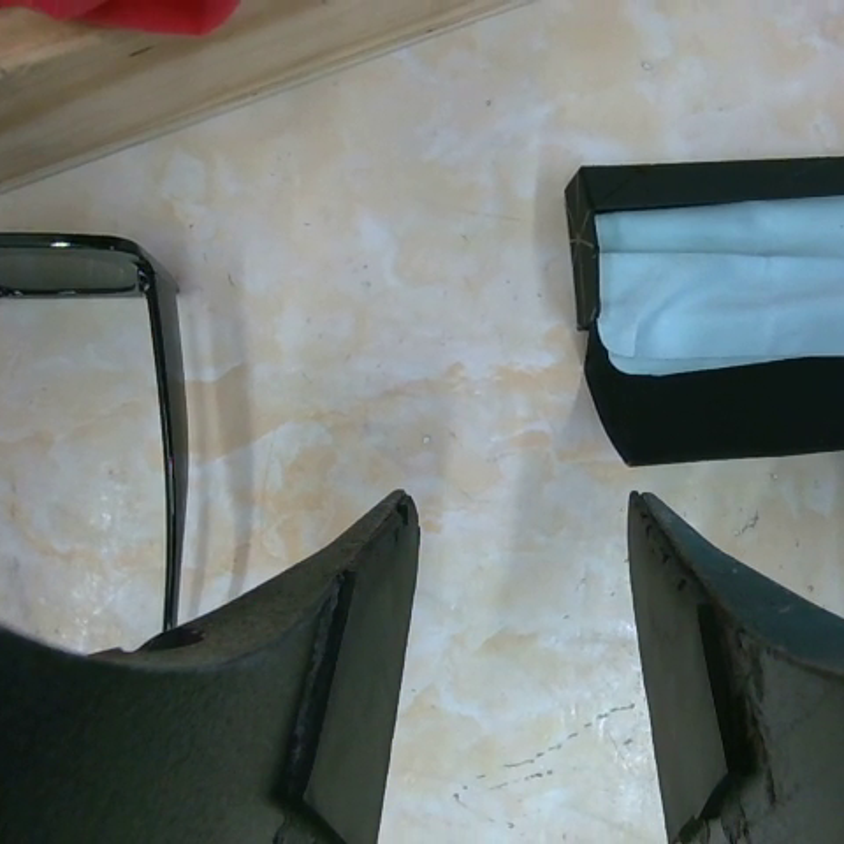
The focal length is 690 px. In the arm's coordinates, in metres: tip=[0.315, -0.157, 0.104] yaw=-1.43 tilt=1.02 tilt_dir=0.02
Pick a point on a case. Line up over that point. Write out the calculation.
Case: at (792, 410)
Spot straight below the gripper: (479, 514)
Offset right in the picture ≈ 0.113 m
Offset up in the picture ≈ 0.036 m
Picture right, in the arm's axes = (cos(yaw), sin(yaw)) = (cos(-1.43), sin(-1.43)) = (0.140, -0.990)
Picture up, in the arm's axes = (-sin(yaw), cos(yaw)) = (0.990, 0.140)
Move = offset right × picture right + offset up × picture up = 0.113 × (0.140, -0.990) + 0.036 × (0.990, 0.140) = (0.051, -0.107) m
Target = tip + move = (0.315, -0.157) + (0.051, -0.107) = (0.366, -0.264) m
Length of the move = √(0.051² + (-0.107)²) = 0.119 m
Lined up to begin with (within 0.02 m)? 0.119 ≥ 0.02, so no
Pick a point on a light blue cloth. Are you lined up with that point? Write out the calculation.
Light blue cloth: at (760, 303)
Spot straight below the gripper: (479, 514)
Offset right in the picture ≈ 0.099 m
Offset up in the picture ≈ 0.075 m
Picture right, in the arm's axes = (cos(yaw), sin(yaw)) = (cos(-1.43), sin(-1.43)) = (0.140, -0.990)
Picture up, in the arm's axes = (-sin(yaw), cos(yaw)) = (0.990, 0.140)
Move = offset right × picture right + offset up × picture up = 0.099 × (0.140, -0.990) + 0.075 × (0.990, 0.140) = (0.088, -0.088) m
Target = tip + move = (0.315, -0.157) + (0.088, -0.088) = (0.403, -0.245) m
Length of the move = √(0.088² + (-0.088)²) = 0.124 m
Lined up (within 0.02 m)? 0.124 ≥ 0.02, so no
